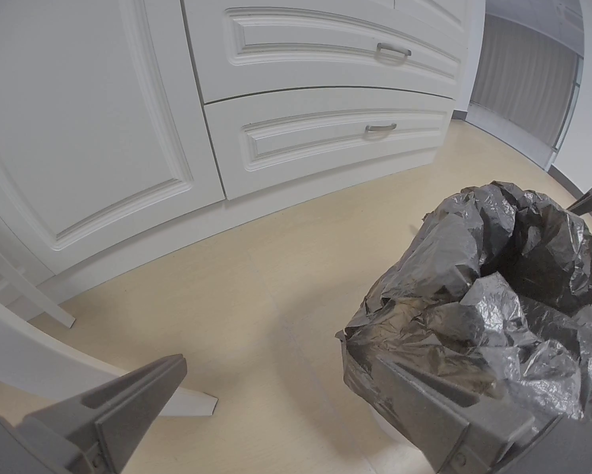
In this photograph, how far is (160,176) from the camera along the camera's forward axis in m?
0.293

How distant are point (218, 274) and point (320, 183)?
1.059ft

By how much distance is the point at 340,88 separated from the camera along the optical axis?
0.355 metres

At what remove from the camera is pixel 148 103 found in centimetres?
21.8

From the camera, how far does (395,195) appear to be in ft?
1.824

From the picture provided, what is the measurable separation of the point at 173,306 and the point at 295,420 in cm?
27.4

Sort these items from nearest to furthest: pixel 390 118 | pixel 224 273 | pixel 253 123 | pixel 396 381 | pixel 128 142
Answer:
1. pixel 396 381
2. pixel 128 142
3. pixel 253 123
4. pixel 224 273
5. pixel 390 118

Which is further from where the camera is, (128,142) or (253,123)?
(253,123)

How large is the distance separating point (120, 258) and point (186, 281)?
0.157 m

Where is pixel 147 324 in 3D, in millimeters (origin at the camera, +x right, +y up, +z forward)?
(-263, -151, 287)

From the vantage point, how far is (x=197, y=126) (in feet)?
0.914

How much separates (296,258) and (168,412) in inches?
12.55

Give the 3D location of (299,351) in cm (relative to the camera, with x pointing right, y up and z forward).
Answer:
(0.7, -16.5, 27.3)

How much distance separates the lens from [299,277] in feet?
1.200

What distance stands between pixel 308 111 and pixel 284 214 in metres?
0.230

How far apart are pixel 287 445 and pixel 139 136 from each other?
471mm

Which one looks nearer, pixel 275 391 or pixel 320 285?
pixel 275 391

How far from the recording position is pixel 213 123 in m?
0.290

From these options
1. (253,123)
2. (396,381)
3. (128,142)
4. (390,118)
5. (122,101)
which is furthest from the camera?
(390,118)

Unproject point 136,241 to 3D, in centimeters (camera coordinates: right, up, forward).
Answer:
(-31.4, -0.3, 33.8)

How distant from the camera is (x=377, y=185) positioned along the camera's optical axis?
588 mm

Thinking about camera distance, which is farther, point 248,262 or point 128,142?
point 248,262

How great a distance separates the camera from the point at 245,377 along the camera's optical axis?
24.2 cm
